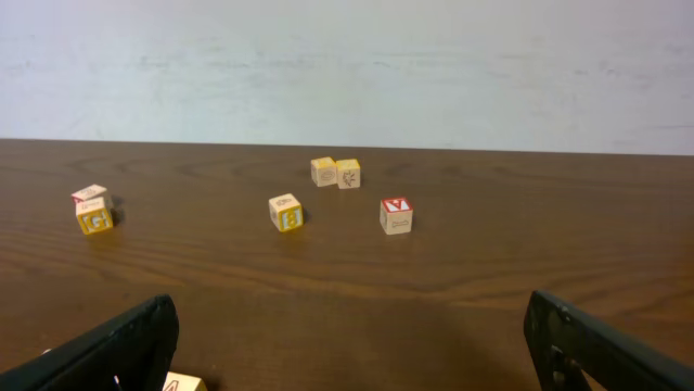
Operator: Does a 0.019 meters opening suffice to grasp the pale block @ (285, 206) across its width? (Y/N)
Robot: N
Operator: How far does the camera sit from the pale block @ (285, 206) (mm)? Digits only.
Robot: 395
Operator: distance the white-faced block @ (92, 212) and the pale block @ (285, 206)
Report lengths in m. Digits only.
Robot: 0.229
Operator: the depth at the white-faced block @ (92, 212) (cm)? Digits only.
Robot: 40.8
